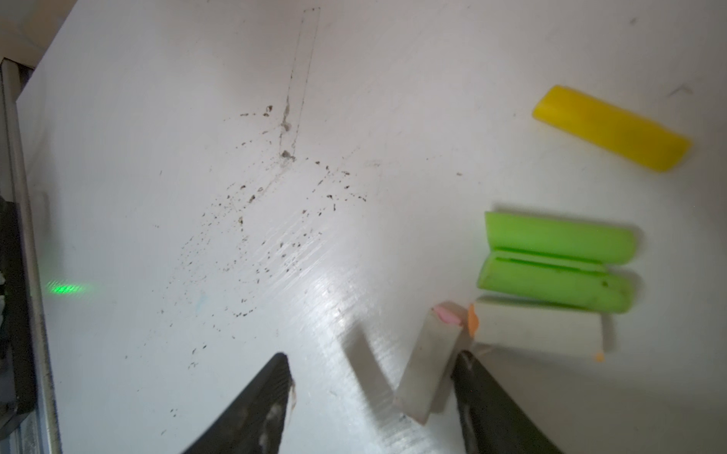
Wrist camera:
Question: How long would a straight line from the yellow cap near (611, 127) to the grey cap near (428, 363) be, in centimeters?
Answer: 10.0

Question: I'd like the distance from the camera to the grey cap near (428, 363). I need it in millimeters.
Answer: 101

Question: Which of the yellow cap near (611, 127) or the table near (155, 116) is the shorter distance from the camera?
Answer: yellow cap

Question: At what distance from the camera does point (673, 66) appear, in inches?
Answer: 3.2

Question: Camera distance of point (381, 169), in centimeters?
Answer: 11.9

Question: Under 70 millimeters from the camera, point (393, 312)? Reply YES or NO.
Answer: NO

